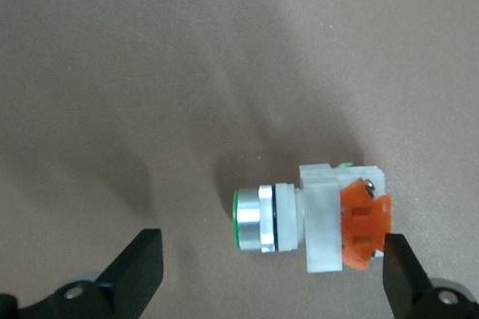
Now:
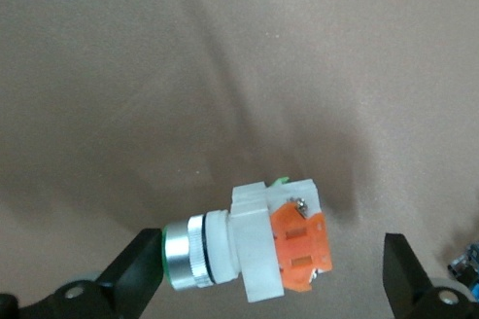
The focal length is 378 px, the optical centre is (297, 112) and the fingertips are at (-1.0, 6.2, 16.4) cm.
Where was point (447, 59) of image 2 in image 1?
out of view
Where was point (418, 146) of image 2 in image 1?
[470, 128]
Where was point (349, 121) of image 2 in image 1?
[402, 105]
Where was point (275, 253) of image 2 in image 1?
[339, 228]
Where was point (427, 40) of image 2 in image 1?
[475, 24]
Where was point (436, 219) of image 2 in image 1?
out of view
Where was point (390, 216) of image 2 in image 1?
[445, 198]
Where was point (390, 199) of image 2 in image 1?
[444, 182]
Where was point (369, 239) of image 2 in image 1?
[425, 221]
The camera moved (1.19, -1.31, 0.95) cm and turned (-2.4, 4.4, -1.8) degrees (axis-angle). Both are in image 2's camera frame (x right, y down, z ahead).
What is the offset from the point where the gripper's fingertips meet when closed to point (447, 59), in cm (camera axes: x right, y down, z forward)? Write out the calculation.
Same point in image 1: out of view, so can't triangulate
Depth by eye ~ 16.9 cm
Right of the camera = (x - centre x) * depth / focal length = (447 - 297) * 16.9 / 378 = 6.7 cm
Down from the camera = (y - centre y) * depth / focal length = (59 - 112) * 16.9 / 378 = -2.4 cm
From the fingertips = (right, down, depth) - fingertips = (6.7, -2.4, 16.9) - (-1.0, 6.2, 16.4) = (7.7, -8.6, 0.5) cm
Between the fingers? no
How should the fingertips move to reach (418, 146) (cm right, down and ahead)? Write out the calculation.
Same point in image 1: (470, 128)
Lens distortion: small
Corrected for the turn = (470, 128) rotated by (2.4, -4.4, 1.8) degrees = (436, 117)
Disparity in y = 117 - 146 = -29 px
Pixels from centre = 117 - 112 = 5 px
Depth = (focal length * move down - pixels from centre * move ahead) / disparity = (378 * (-1.31) - 5 * 0.95) / (-29) = (-495.18 - 4.75) / (-29) = -499.93 / (-29) = 17.2 cm
Right of the camera = (x - centre x) * depth / focal length = (418 - 297) * 17.2 / 378 = 5.5 cm
Down from the camera = (y - centre y) * depth / focal length = (146 - 112) * 17.2 / 378 = 1.5 cm
From the fingertips = (right, down, depth) - fingertips = (5.5, 1.5, 17.2) - (-1.0, 6.2, 16.4) = (6.5, -4.7, 0.8) cm
Between the fingers? no
